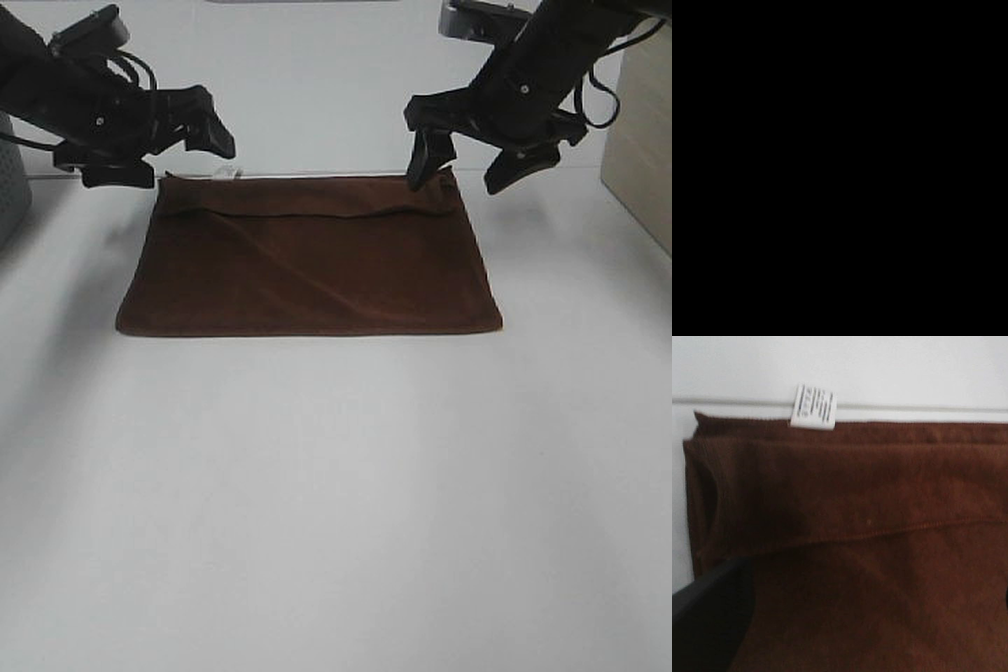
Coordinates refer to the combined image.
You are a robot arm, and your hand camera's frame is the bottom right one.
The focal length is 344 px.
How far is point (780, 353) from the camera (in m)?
0.223
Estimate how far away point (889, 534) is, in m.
0.221
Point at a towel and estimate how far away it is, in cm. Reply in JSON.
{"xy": [889, 547], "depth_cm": 21.8}
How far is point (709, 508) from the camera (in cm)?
17.7
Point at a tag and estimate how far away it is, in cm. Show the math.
Location: (813, 406)
Endpoints: (794, 404), (835, 411)
Size in the image = √((835 - 794)² + (411 - 404)²) = 42 px
Physical size ≈ 2.6 cm
Depth = focal length × physical size / size in the image = 344 × 2.6 / 42 = 21.3 cm
